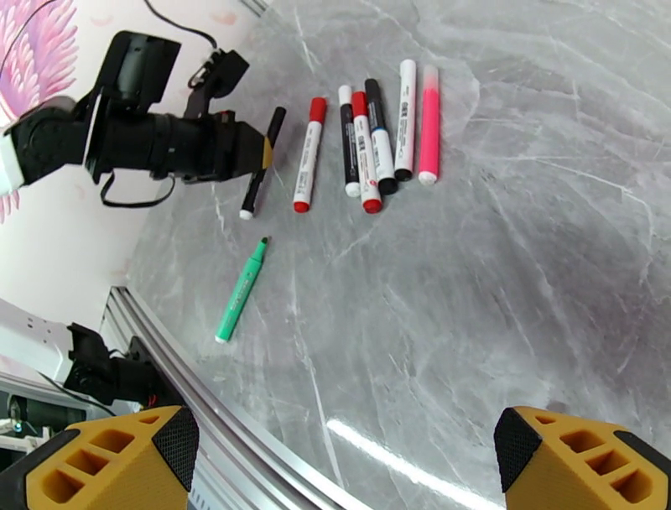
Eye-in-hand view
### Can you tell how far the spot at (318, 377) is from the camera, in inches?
11.4 inches

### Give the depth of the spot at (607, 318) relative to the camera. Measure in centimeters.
17.8 centimeters

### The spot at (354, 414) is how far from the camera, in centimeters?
26.0 centimeters

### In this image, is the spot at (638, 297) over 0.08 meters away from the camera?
yes

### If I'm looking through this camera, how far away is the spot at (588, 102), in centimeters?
21.7 centimeters

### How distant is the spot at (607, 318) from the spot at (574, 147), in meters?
0.131 meters

